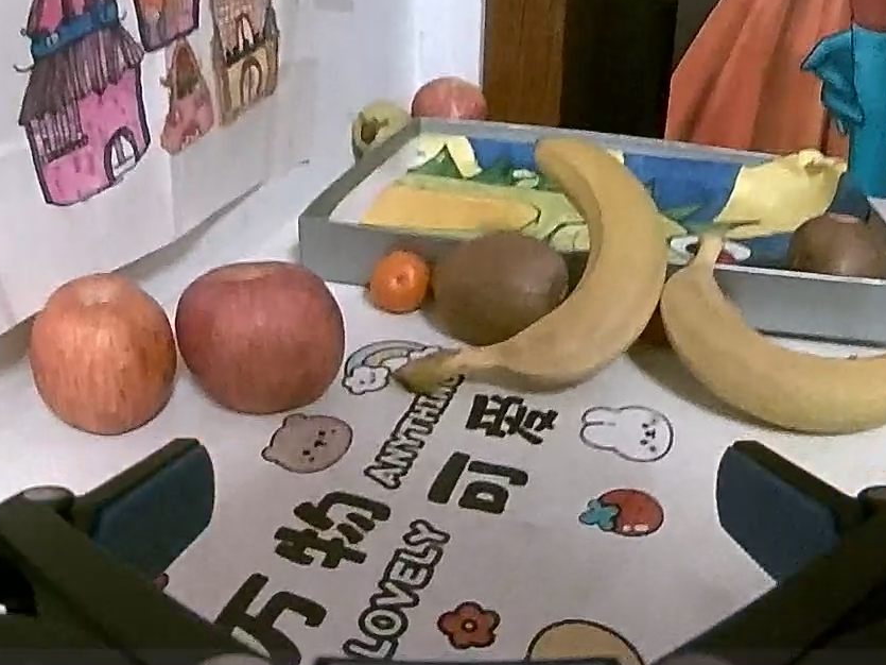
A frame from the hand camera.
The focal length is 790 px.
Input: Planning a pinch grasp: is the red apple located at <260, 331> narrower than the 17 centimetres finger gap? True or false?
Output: true
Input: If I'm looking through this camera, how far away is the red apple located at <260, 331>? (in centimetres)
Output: roughly 29.6 centimetres
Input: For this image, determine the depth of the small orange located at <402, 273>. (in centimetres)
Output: roughly 39.9 centimetres
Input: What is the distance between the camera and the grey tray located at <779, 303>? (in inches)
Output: roughly 15.1 inches
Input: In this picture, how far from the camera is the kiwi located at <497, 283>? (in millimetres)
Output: roughly 367 millimetres
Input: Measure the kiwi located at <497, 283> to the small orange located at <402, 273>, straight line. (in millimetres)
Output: roughly 57 millimetres
